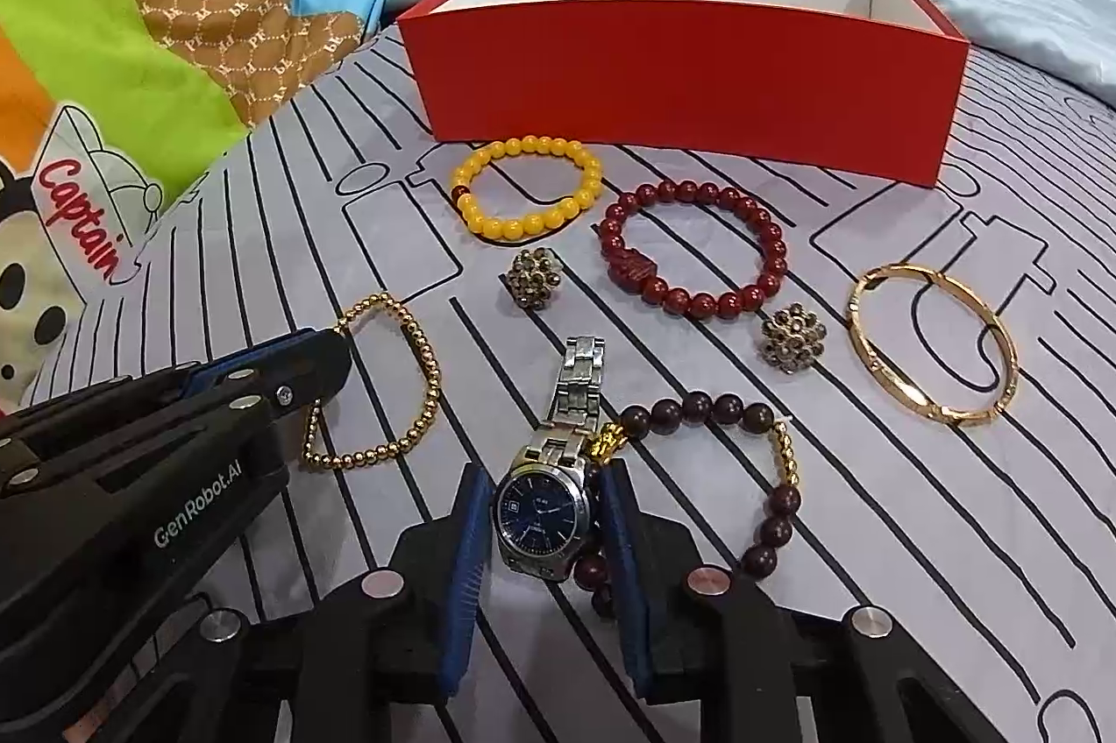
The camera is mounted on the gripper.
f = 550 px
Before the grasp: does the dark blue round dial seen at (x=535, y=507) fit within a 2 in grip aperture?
Yep
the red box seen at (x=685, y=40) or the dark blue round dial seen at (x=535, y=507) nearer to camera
The dark blue round dial
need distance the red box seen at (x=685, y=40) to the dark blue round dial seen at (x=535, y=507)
16.1 cm
